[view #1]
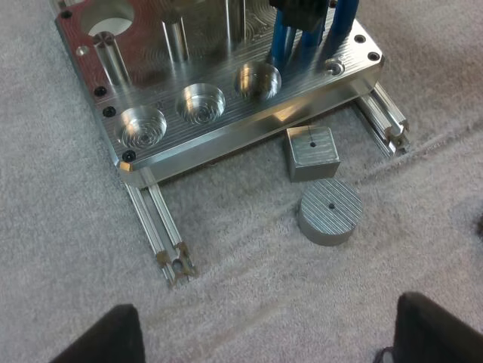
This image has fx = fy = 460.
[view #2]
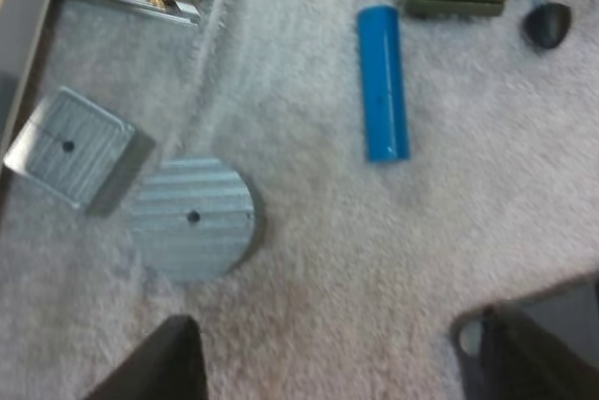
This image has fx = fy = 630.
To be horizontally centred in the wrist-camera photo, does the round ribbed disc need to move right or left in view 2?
right
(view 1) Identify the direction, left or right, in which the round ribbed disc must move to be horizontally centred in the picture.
left
